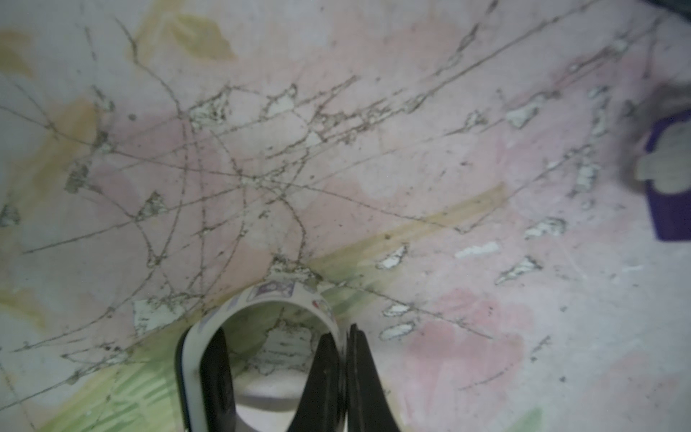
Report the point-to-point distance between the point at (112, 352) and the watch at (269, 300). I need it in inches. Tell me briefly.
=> approx 2.7 inches
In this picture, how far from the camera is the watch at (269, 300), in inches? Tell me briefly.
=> 3.5 inches from the camera.
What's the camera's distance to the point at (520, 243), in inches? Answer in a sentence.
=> That's 4.0 inches.
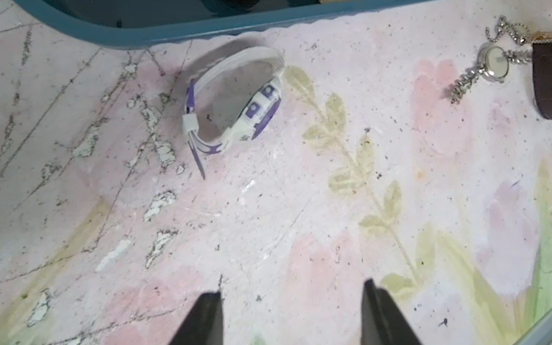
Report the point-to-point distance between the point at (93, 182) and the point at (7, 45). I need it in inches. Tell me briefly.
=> approx 2.9 inches
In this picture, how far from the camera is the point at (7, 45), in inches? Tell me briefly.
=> 7.2 inches from the camera.
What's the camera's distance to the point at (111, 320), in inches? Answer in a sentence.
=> That's 8.2 inches.
